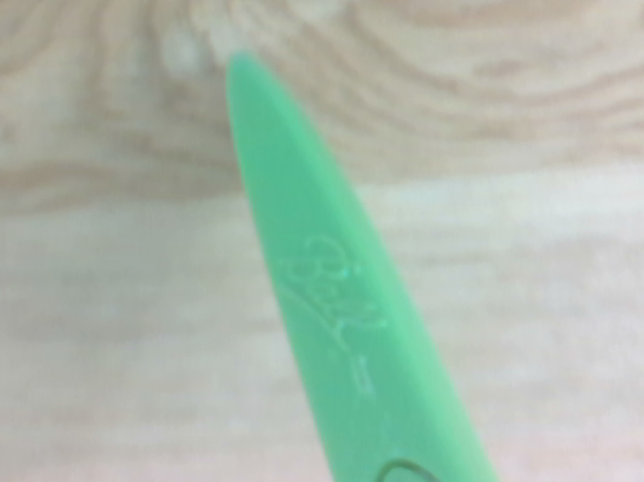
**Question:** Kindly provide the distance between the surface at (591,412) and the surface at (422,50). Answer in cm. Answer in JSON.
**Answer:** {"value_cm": 8}

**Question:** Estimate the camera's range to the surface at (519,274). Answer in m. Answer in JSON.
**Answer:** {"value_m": 0.22}

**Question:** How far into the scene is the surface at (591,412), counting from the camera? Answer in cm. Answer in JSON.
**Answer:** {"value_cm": 22}

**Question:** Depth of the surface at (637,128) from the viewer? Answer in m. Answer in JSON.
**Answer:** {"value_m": 0.22}

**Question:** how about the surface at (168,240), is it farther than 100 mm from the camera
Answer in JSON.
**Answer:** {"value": true}

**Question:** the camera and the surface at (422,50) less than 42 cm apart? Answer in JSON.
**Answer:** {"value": true}

